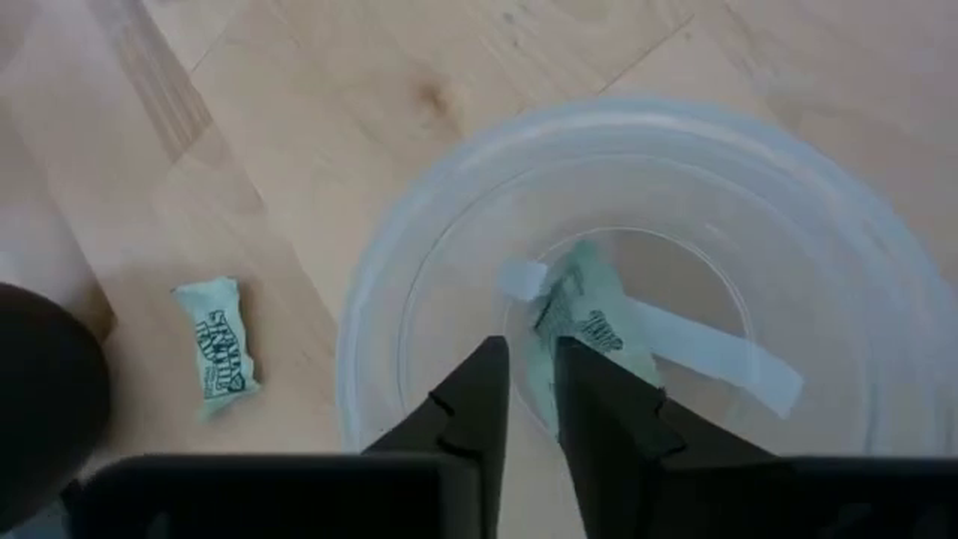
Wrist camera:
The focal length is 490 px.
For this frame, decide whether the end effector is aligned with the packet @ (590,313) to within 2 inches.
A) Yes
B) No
A) Yes
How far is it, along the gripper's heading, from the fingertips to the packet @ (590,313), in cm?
1.2 centimeters.
